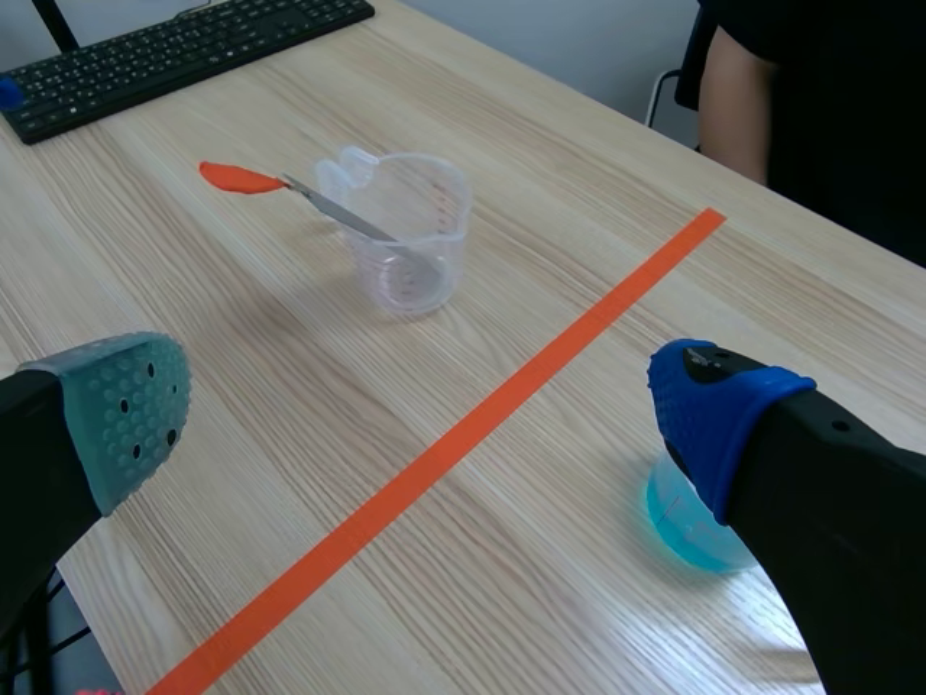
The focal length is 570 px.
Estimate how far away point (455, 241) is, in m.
0.356
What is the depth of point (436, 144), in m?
0.552
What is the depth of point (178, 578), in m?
0.315
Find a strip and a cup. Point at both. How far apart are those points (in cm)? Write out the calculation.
Strip: at (239, 636), depth ≈ 29.9 cm
Cup: at (415, 196), depth ≈ 42.5 cm
Difference across the image ≈ 27.9 cm
Depth difference = 42.5 − 29.9 = 12.6 cm
Distance = √(difference across the image² + depth difference²) = √(27.9² + 12.6²) = 30.6 cm
